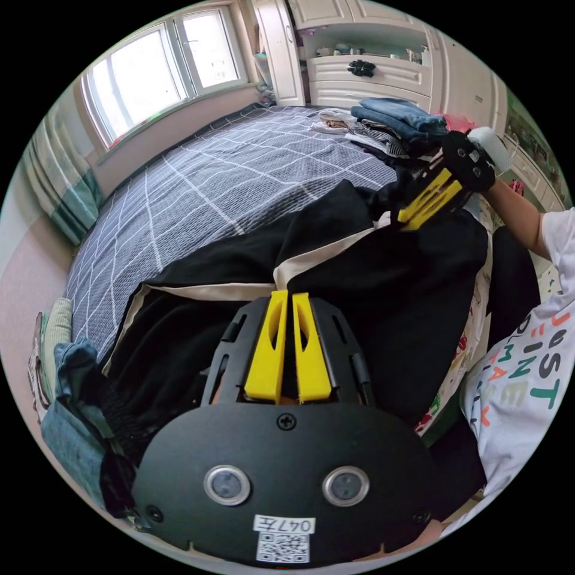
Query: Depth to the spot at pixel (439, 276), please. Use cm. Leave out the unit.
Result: 23.4
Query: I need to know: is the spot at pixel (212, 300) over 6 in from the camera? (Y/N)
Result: Y
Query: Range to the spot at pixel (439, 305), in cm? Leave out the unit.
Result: 21.5
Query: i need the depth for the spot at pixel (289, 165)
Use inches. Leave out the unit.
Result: 19.2
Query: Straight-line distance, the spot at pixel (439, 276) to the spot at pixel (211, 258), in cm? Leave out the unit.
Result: 41.6
